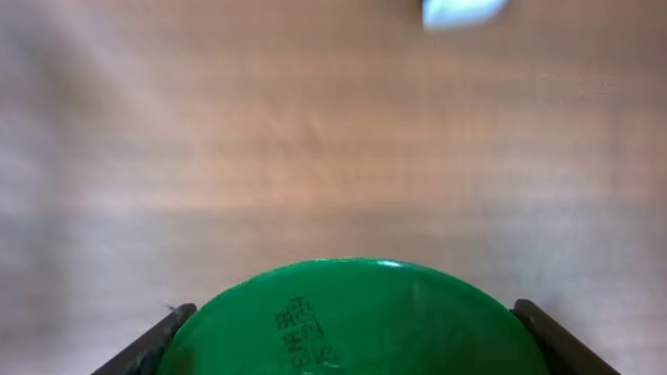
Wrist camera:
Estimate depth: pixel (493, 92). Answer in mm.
approx. 416mm
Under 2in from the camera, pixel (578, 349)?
no
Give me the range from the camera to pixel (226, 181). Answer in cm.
approx. 36.6cm
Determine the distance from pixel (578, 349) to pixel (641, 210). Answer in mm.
approx. 467mm
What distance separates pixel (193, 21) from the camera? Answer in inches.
approx. 14.6in
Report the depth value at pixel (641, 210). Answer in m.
approx. 0.436m
